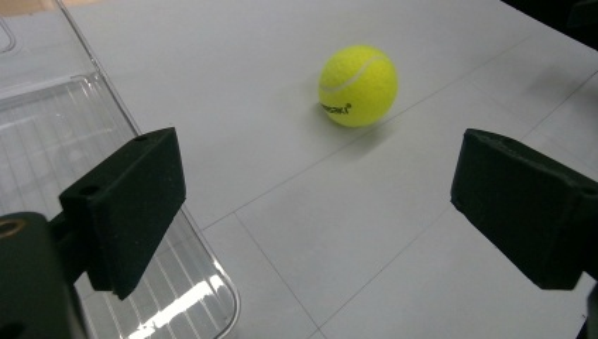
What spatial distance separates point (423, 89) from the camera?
0.33 metres

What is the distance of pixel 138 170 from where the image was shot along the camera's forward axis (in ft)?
0.24

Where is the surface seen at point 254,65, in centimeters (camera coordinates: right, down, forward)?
(-4.4, -10.4, 30.6)

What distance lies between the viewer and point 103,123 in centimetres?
23.7

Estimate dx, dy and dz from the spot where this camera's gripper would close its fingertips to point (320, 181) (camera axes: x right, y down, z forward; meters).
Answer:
(0.012, 0.014, 0.131)

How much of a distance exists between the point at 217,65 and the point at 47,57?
14.6 centimetres

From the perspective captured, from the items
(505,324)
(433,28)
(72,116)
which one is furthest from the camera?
(433,28)

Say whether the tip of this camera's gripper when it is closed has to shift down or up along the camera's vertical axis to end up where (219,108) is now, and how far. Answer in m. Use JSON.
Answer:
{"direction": "up", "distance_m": 0.049}

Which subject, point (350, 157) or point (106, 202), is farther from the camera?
point (350, 157)

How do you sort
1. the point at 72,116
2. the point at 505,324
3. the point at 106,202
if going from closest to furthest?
the point at 106,202 < the point at 505,324 < the point at 72,116

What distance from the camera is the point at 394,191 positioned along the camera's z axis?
0.802 ft

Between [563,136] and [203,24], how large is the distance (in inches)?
15.83

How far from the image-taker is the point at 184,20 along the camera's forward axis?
33.1 centimetres

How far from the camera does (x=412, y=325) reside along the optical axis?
189 millimetres

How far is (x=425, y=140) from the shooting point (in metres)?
0.28

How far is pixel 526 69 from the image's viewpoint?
1.270ft

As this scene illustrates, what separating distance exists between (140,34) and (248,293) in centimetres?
27.6

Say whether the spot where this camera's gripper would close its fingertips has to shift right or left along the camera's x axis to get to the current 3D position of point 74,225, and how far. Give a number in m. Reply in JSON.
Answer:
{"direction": "left", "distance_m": 0.050}

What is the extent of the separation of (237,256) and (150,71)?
0.19 meters

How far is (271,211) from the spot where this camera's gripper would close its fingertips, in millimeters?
117

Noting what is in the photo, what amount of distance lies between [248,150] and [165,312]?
126 mm

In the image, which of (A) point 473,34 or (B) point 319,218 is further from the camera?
(A) point 473,34

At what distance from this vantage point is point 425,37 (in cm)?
39.4

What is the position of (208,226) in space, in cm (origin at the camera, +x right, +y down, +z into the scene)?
(-6.0, 3.8, 20.3)

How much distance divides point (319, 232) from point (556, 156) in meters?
0.26

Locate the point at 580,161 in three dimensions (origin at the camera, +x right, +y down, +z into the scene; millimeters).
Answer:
(279, -8, 301)

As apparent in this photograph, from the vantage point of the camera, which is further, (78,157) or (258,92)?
(258,92)
